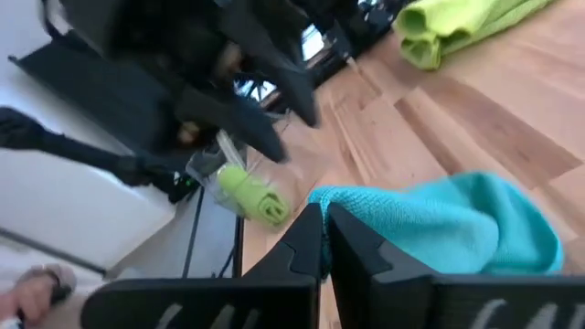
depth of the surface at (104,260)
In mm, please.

around 3231 mm

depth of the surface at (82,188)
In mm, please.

around 2766 mm

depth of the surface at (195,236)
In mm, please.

around 2428 mm

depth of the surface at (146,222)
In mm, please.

around 3111 mm

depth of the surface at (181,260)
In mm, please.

around 2335 mm

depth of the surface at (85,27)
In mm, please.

around 158 mm

